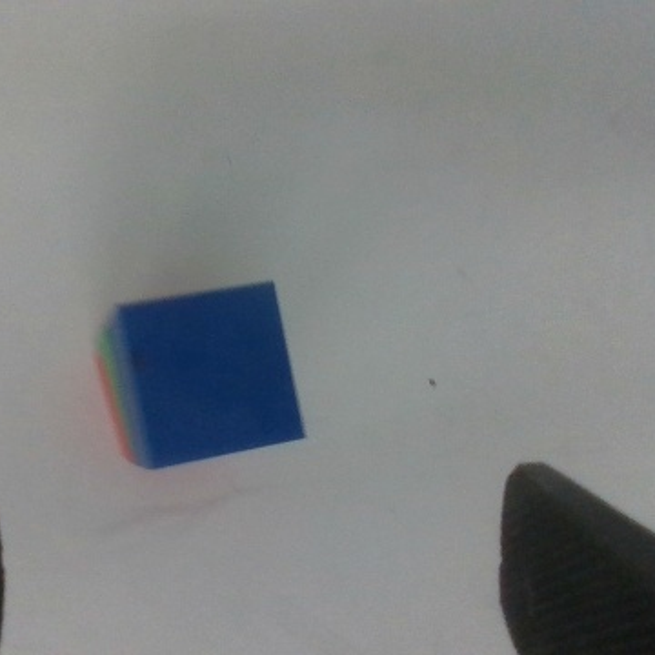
Input: Align with the blue cube at pixel [208, 370]: left or right? Reply in plain English.
Output: Pretty sure it's left.
Input: How far from the camera would you say the blue cube at pixel [208, 370] is? Reply in plain English.
Output: The blue cube at pixel [208, 370] sits about 25.9 centimetres away.
